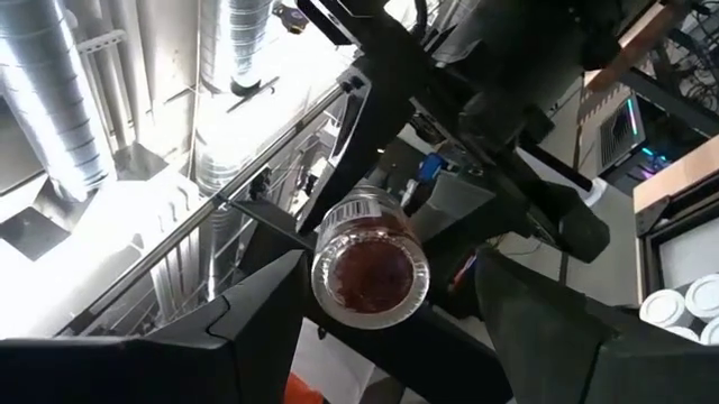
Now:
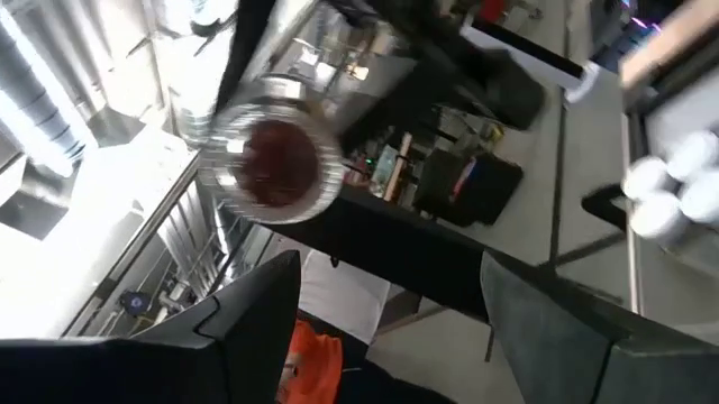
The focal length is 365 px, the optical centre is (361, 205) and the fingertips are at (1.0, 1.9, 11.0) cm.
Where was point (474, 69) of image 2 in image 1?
[539, 197]
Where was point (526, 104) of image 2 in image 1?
[584, 234]
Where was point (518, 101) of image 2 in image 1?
[577, 231]
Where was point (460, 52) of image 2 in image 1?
[525, 180]
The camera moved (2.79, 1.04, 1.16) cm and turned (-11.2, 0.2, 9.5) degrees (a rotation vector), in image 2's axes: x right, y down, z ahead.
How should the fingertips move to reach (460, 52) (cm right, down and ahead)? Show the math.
In image 1: (525, 180)
Lens distortion: small
With the camera's turn undone = (525, 180) rotated by (11.2, -0.2, -9.5) degrees = (517, 79)
Disparity in x = 517 − 460 = 57 px
Pixels from centre = 517 − 361 = 156 px
Depth = (focal length × move right − pixels from centre × move ahead) / disparity = (365 × 2.79 − 156 × 1.16) / 57 = (1018.35 − 180.96) / 57 = 837.39 / 57 = 14.7 cm
Right of the camera = (x − centre x) × depth / focal length = (460 − 361) × 14.7 / 365 = 4.0 cm
Down from the camera = (y − centre y) × depth / focal length = (52 − 205) × 14.7 / 365 = -6.2 cm
From the fingertips = (right, down, depth) − fingertips = (4.0, -6.2, 14.7) − (1.0, 1.9, 11.0) = (3.0, -8.1, 3.7) cm
Between the fingers? no
